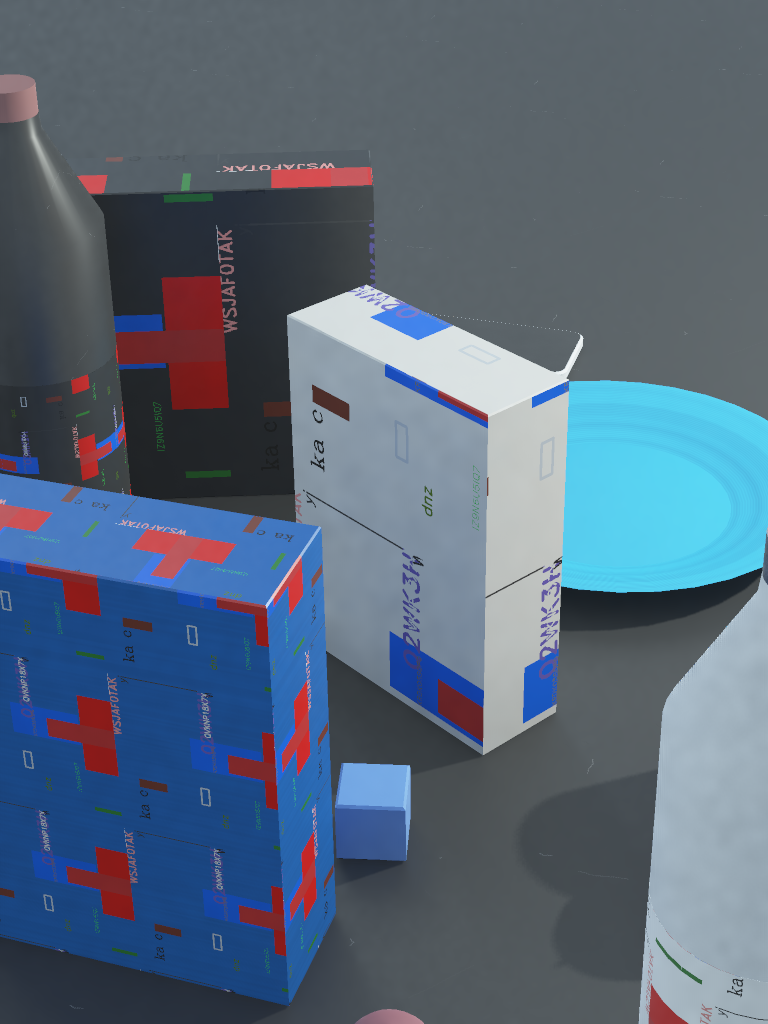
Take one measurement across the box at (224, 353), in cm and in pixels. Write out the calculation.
Actual size ≈ 21.9 cm
Edge pixels: (218, 154), (229, 495)
Size in pixels = √((229 − 218)² + (495 − 154)²) = 341 px
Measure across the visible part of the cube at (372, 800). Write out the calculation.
Actual size ≈ 4.7 cm
Edge pixels: (371, 859), (374, 764)
Size in pixels = √((374 − 371)² + (859 − 764)²) = 95 px
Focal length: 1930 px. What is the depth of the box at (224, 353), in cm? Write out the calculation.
Depth = focal length × actual size ÷ size in pixels = 1930 × 21.9 ÷ 341 = 124.0 cm
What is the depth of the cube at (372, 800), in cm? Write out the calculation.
Depth = focal length × actual size ÷ size in pixels = 1930 × 4.7 ÷ 95 = 95.5 cm
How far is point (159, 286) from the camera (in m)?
1.173
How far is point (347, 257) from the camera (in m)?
1.169
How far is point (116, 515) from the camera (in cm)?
81.7
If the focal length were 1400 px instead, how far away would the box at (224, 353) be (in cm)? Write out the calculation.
Depth = focal length × actual size ÷ size in pixels = 1400 × 21.9 ÷ 341 = 89.9 cm
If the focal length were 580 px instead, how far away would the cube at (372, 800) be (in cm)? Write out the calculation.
Depth = focal length × actual size ÷ size in pixels = 580 × 4.7 ÷ 95 = 28.7 cm
